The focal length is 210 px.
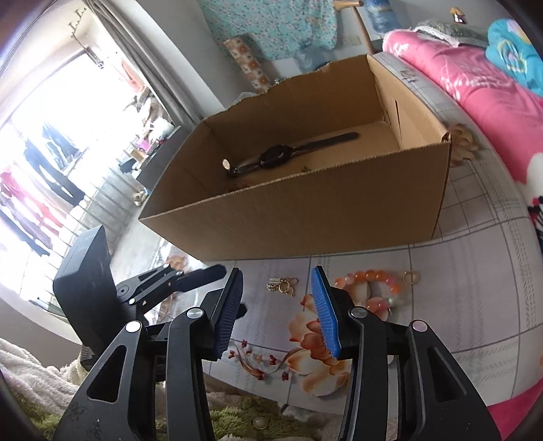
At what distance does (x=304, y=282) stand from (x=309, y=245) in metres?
0.041

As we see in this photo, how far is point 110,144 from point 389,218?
9.288 ft

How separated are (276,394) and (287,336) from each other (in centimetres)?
6.1

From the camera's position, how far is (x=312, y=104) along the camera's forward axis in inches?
10.94

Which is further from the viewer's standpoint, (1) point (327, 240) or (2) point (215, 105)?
(2) point (215, 105)

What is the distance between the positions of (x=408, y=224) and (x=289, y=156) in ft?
0.741

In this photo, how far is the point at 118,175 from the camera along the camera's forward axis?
193.3 cm

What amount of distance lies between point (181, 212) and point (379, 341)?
0.172m

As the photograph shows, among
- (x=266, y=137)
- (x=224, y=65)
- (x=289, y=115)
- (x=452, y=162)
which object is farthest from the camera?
(x=224, y=65)

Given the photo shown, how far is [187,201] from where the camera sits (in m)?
0.296

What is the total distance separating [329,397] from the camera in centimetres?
12.5

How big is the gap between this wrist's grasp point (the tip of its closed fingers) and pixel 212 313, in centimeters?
5.5

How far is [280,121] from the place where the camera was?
314 millimetres

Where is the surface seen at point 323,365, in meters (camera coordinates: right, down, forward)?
(0.039, 0.121, 0.145)

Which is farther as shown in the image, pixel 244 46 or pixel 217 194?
pixel 244 46

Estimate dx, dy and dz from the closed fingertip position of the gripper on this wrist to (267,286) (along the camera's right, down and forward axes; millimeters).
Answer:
(-12, 31, 88)

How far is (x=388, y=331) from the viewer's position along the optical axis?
2.67 inches

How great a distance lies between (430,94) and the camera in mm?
231

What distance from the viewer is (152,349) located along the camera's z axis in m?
0.062

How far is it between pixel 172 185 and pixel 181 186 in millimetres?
17

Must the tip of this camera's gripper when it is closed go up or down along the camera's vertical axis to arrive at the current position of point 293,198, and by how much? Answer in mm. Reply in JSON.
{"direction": "up", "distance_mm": 52}

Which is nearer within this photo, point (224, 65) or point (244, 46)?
point (244, 46)

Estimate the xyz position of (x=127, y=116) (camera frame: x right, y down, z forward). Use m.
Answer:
(-1.904, -1.354, 1.885)

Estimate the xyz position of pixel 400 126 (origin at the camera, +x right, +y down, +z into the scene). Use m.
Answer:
(0.132, -0.104, 0.178)

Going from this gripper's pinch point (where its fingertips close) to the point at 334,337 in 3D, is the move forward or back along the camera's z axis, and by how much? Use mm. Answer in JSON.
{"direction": "back", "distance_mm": 60}

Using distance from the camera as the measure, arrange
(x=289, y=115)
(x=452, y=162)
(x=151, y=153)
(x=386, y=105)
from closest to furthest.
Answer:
(x=452, y=162)
(x=386, y=105)
(x=289, y=115)
(x=151, y=153)

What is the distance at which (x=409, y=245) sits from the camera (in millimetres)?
165
